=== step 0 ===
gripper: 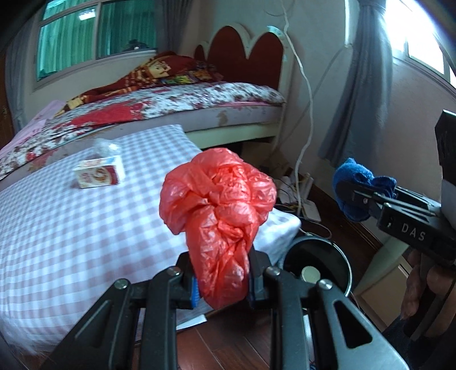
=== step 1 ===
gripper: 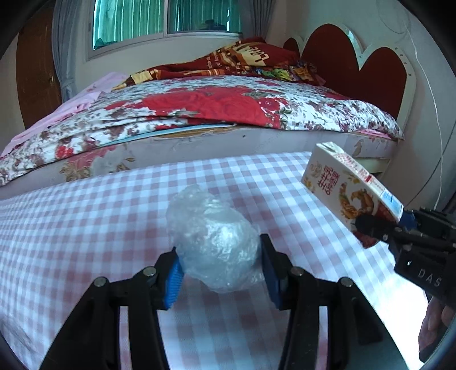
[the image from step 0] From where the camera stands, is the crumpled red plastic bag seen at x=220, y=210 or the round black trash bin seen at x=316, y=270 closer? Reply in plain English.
The nearer one is the crumpled red plastic bag.

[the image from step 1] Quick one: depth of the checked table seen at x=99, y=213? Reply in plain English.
Approximately 209 mm.

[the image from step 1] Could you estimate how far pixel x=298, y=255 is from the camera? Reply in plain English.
Maybe 172 mm.

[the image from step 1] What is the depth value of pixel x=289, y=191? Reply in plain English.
Looks like 245 mm.

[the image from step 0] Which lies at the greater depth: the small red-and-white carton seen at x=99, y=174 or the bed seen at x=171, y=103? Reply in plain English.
The bed.

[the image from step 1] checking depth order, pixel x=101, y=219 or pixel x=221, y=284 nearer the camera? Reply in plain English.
That's pixel x=221, y=284.

